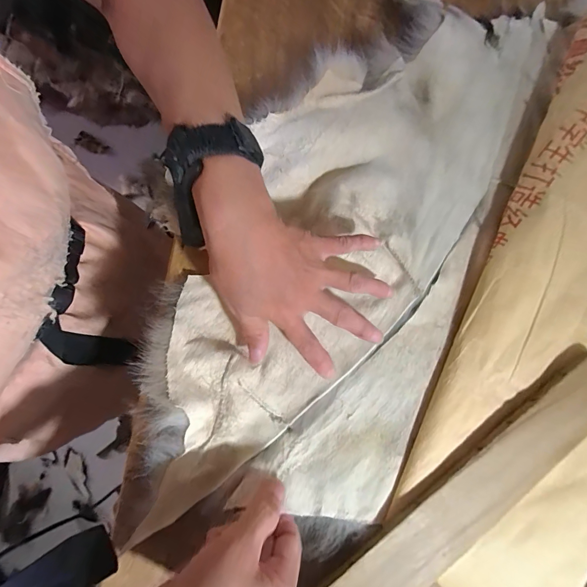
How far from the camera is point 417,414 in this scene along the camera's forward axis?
0.299m

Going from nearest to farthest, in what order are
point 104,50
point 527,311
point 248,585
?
1. point 248,585
2. point 527,311
3. point 104,50

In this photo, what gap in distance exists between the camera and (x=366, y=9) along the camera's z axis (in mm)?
364

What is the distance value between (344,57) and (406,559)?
42.7cm

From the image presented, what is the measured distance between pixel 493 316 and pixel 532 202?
120 mm

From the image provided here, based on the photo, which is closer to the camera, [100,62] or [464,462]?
[464,462]

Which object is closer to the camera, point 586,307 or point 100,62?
point 586,307

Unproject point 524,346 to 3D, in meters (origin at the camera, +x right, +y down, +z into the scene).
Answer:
(0.203, 0.045, 0.303)

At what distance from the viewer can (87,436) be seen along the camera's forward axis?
1.050 metres

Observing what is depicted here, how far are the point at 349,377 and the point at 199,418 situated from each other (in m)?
0.128

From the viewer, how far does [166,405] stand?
0.238 metres

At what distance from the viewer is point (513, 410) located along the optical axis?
29.2cm

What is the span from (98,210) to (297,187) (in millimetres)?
232

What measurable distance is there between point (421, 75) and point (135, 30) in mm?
273

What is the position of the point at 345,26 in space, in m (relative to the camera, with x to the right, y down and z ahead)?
(0.058, -0.298, 0.359)

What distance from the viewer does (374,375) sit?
299mm

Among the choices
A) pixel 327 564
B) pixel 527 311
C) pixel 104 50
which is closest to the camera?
pixel 327 564

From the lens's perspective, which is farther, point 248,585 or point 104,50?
point 104,50

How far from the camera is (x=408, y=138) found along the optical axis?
325 millimetres

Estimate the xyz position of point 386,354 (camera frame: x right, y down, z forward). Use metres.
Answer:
(0.081, 0.053, 0.302)

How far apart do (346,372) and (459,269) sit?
14.8 cm

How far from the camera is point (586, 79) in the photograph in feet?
1.120

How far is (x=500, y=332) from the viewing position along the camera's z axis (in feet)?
0.992
